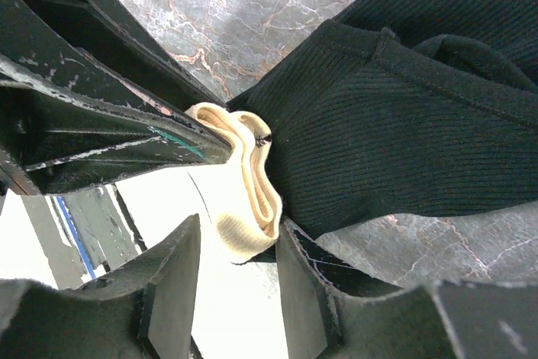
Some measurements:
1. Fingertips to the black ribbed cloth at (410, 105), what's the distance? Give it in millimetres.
Estimated at 83 millimeters.
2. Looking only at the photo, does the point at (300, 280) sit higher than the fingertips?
No.
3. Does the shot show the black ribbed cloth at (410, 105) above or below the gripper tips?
The black ribbed cloth at (410, 105) appears above the gripper tips in the shot.
